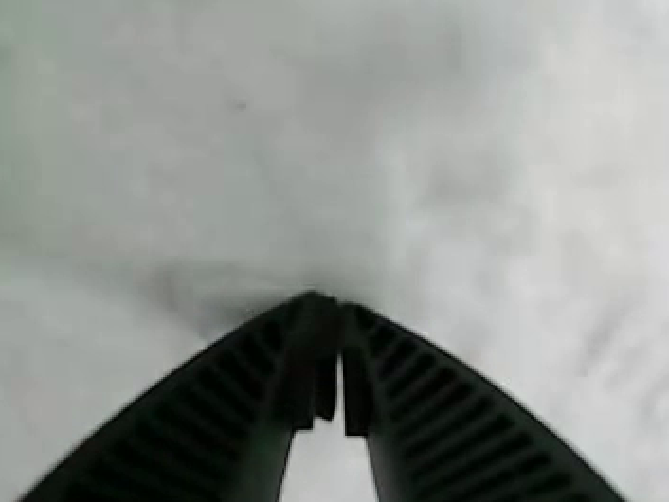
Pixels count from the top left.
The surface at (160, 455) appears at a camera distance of 10 cm.
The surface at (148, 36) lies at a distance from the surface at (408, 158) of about 5 cm.
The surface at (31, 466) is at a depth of 20 cm.
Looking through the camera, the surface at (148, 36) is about 15 cm away.
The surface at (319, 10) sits 15 cm from the camera.
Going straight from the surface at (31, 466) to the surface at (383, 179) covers 11 cm.
